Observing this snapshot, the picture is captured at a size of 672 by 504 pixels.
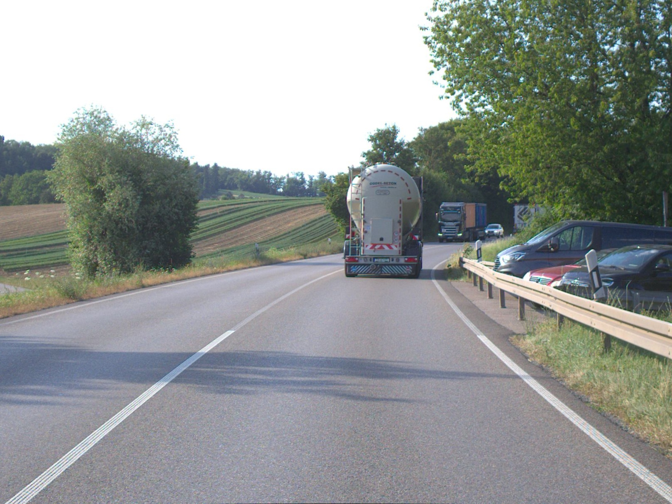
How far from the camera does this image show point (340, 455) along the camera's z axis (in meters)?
9.82

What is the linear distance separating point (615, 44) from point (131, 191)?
33.7 metres

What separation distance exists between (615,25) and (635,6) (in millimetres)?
746

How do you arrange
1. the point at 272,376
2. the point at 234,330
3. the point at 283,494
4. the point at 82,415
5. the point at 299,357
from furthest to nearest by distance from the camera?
the point at 234,330 > the point at 299,357 > the point at 272,376 > the point at 82,415 > the point at 283,494

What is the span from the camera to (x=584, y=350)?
669 inches

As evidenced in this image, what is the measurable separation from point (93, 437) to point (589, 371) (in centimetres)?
648

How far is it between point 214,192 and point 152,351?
170ft

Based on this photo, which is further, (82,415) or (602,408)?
(602,408)

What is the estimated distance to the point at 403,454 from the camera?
9.92 metres

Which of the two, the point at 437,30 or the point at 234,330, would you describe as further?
the point at 437,30

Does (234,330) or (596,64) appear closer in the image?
(234,330)

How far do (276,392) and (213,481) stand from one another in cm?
490

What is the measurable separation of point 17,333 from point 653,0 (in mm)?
24102

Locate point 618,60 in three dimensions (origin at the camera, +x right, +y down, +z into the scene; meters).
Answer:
(8.39, -5.67, 42.86)

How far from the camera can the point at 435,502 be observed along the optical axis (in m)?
8.17

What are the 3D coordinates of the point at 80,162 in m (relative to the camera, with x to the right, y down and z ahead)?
(-12.45, -4.33, 70.15)

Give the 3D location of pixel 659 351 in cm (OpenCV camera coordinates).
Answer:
(299, 91, 1333)

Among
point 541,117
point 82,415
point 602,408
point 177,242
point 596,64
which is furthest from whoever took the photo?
point 177,242

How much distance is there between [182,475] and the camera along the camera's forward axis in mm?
9076

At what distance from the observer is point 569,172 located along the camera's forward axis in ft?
139

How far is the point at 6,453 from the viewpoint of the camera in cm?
981

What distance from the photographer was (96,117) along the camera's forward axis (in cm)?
7272

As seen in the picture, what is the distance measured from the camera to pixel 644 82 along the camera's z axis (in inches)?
1560
